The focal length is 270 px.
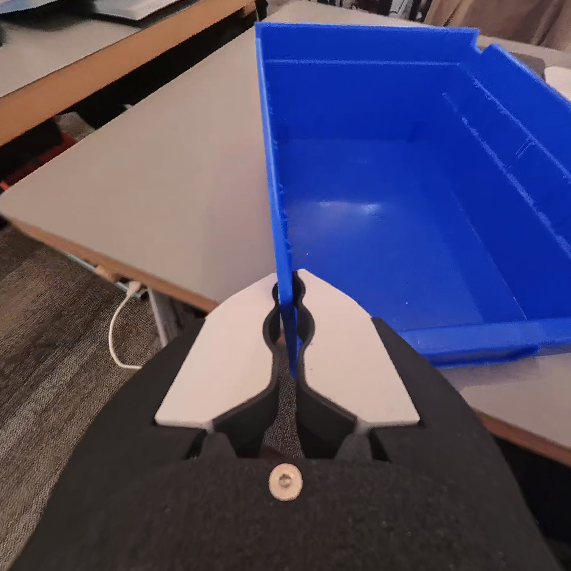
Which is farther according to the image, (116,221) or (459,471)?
(116,221)

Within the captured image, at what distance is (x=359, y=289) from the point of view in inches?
8.67

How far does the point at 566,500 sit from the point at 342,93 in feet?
1.605

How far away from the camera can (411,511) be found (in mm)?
43

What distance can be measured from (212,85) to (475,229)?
39.6 cm

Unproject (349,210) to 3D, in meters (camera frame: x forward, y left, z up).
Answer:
(0.269, -0.064, 0.074)

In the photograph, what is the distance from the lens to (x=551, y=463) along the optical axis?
0.287 meters

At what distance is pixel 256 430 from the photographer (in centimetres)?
7.1

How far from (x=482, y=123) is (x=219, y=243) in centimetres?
26.1

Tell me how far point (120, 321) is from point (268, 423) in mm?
1105

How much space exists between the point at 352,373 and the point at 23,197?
34.8 cm

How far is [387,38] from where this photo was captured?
0.850 ft

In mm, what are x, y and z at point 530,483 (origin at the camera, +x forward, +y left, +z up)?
(294, -279, -226)

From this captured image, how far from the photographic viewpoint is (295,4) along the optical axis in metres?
0.615

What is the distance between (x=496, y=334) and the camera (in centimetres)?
14.6

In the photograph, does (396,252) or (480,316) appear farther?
(396,252)

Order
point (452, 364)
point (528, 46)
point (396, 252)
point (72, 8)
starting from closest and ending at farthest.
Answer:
point (452, 364)
point (396, 252)
point (72, 8)
point (528, 46)

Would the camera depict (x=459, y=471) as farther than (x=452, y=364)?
No

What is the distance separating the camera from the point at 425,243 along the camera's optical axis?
0.248m

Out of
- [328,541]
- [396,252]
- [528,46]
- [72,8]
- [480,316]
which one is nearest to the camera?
[328,541]

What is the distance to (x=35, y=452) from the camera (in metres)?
0.762

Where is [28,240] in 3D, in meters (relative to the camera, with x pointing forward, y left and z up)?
(1.188, 1.110, 0.190)

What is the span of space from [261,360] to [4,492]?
3.647 ft
